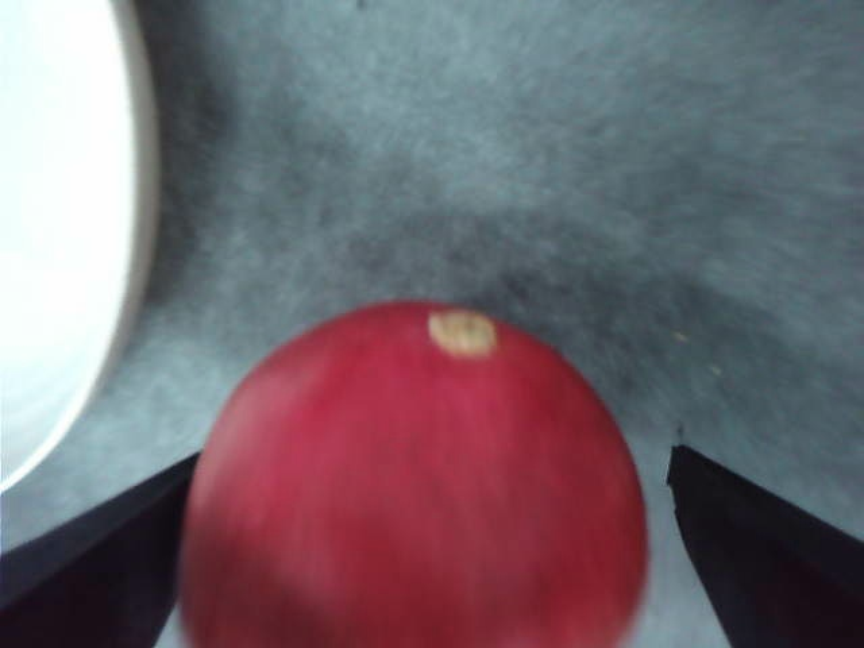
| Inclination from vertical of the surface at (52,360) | 69 degrees |
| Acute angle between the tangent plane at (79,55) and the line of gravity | 85 degrees |
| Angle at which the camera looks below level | 71 degrees |
